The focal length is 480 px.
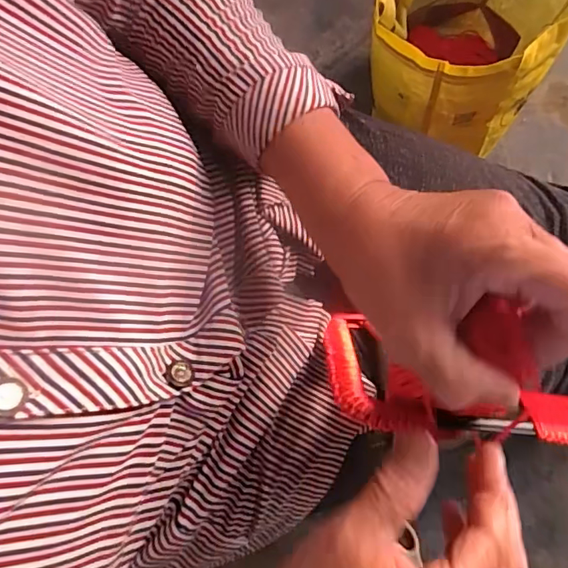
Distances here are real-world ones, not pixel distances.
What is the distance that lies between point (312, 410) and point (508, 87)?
1.409ft

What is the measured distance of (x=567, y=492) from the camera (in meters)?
0.665

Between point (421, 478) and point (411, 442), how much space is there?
0.052 feet

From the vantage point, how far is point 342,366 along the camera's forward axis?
0.336 m

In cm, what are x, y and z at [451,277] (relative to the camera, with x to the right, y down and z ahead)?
(7.1, -0.3, 19.6)

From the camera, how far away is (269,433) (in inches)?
13.85

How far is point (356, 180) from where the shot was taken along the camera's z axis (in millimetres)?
234

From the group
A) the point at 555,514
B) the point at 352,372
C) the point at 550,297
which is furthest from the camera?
the point at 555,514

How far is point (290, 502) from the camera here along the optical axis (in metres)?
0.373

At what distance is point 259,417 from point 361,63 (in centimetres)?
64.6

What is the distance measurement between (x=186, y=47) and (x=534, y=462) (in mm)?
693

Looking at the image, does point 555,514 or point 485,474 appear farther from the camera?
point 555,514

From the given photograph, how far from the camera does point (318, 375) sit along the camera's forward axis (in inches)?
14.46

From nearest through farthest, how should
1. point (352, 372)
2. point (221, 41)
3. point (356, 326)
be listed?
point (221, 41)
point (352, 372)
point (356, 326)

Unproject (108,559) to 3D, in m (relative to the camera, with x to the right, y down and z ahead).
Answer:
(-0.096, 0.154, 0.331)

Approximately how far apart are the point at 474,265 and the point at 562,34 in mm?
464

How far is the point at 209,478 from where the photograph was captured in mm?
338

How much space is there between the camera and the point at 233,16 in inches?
10.08

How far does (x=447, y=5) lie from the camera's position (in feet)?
2.179

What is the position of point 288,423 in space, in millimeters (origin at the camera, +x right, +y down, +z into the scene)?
(7, 91, 356)

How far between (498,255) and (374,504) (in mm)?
133

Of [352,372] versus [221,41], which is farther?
[352,372]
